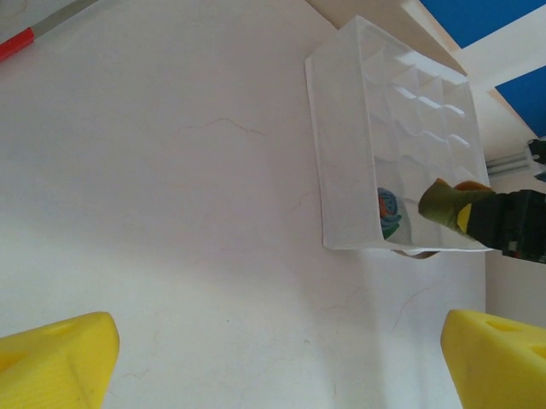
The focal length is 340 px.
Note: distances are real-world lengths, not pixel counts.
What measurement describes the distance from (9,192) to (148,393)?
0.739ft

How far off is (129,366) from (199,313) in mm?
83

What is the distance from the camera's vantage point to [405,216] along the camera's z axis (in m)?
0.471

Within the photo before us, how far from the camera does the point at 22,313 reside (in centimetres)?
27.9

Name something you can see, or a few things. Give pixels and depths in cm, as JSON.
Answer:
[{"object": "grey sock", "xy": [388, 212], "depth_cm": 44.1}, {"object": "olive sock", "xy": [448, 204], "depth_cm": 41.8}, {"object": "box", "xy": [342, 128], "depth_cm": 46.3}]

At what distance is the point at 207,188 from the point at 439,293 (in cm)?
50.1

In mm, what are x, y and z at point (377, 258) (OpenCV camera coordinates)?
(171, 90, 552)

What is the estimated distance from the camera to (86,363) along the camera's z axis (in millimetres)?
81

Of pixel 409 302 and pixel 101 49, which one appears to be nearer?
pixel 101 49

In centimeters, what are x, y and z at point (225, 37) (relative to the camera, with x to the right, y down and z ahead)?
(-6.5, -22.8, 45.5)

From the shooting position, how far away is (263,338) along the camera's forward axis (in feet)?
1.328

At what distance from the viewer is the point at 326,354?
455 mm

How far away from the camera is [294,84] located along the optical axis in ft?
1.690

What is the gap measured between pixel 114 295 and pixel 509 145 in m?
0.902

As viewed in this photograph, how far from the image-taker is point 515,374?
2.60 inches

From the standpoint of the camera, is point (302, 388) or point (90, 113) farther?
point (302, 388)

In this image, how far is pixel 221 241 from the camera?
397mm

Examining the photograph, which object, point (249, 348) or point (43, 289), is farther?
point (249, 348)
